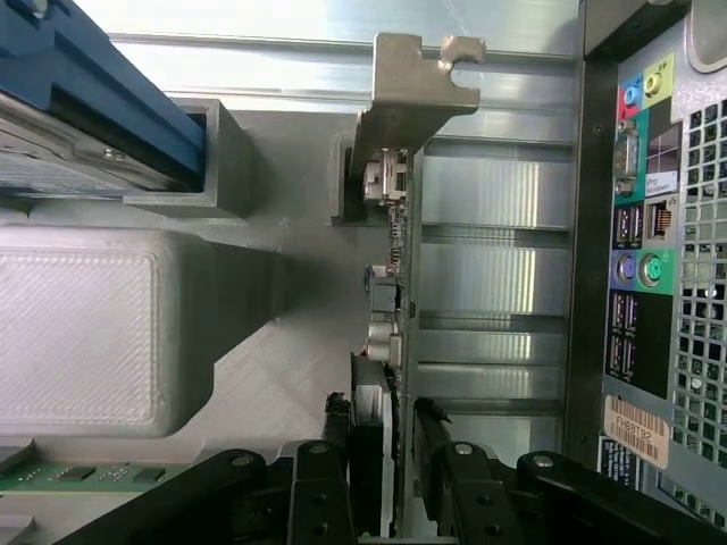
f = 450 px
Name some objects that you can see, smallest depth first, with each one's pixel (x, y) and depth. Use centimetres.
1. blue computer part: [55, 60]; 7.9 cm
2. green RAM module: [32, 476]; 18.2 cm

